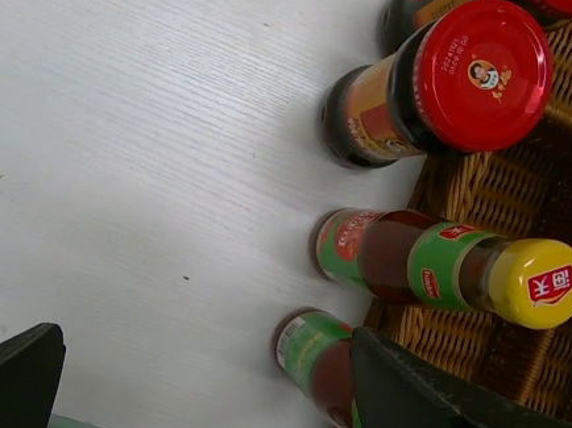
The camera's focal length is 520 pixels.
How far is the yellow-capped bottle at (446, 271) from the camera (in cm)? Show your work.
Real size ≈ 3.9 cm
Endpoints: (439, 309), (456, 223)
Apparent size = √((456 - 439)² + (309 - 223)²) = 88 px
Distance = focal length × real size / apparent size = 520 × 3.9 / 88 = 23.0 cm
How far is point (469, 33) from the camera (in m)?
0.223
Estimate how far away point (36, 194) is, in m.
0.330
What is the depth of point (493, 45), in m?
0.225
